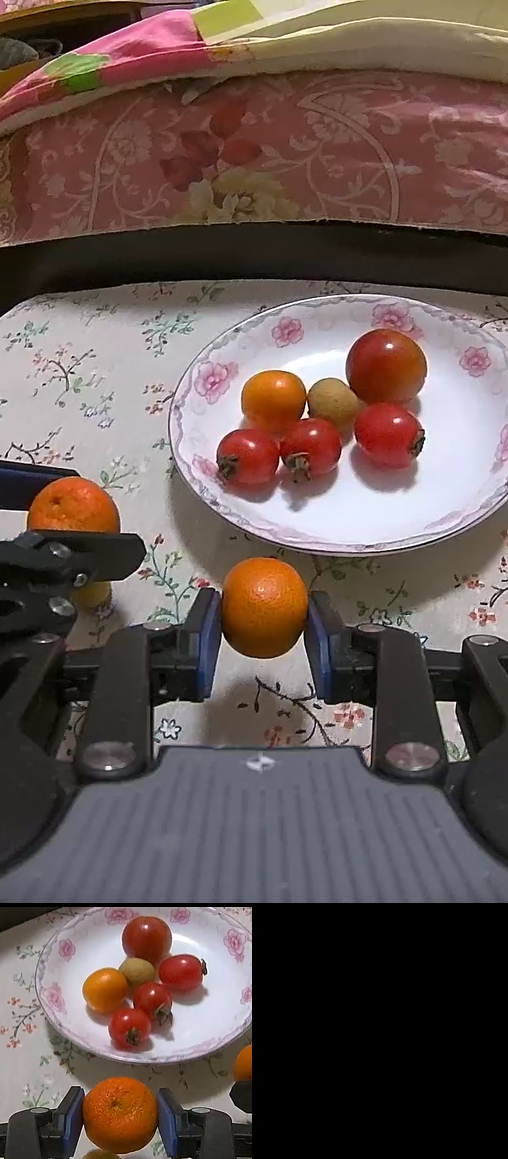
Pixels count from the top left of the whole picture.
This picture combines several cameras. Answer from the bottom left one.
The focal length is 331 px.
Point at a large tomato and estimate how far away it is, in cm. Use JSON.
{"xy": [147, 936], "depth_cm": 25.8}
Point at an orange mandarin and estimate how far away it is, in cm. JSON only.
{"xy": [120, 1114], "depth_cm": 12.7}
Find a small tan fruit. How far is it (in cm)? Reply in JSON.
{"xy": [137, 972], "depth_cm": 24.8}
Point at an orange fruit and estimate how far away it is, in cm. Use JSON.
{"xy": [105, 990], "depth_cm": 23.8}
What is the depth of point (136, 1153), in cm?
19.4
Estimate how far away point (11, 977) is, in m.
0.298
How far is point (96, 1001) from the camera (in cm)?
24.1
